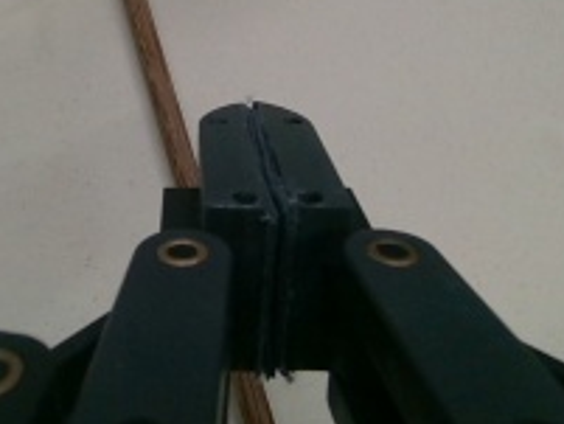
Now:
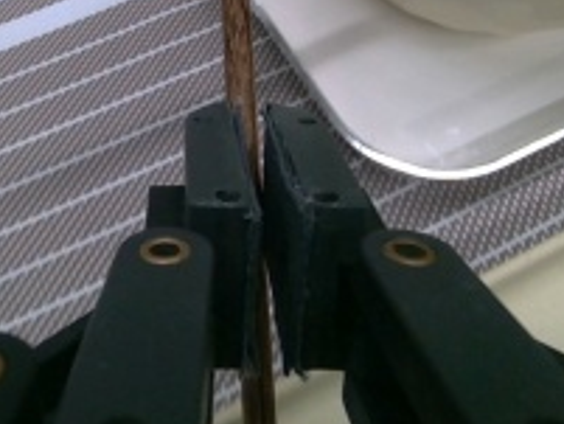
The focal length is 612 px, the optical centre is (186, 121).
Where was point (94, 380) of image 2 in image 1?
on the gripper
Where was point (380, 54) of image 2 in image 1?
out of view
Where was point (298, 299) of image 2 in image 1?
on the gripper
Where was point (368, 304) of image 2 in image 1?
on the gripper
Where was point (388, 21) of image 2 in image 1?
out of view
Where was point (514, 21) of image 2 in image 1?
out of view
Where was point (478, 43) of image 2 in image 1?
out of view
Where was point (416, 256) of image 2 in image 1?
on the gripper
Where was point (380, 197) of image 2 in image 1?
out of view
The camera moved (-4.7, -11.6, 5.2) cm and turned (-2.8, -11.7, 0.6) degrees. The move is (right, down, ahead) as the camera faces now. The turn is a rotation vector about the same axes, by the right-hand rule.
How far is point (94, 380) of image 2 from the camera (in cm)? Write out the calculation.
Same point in image 1: it moves with the camera, so can't triangulate
Estimated depth ≈ 5.2 cm
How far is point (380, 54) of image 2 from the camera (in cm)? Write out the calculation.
Same point in image 1: out of view, so can't triangulate
Estimated depth ≈ 18.9 cm
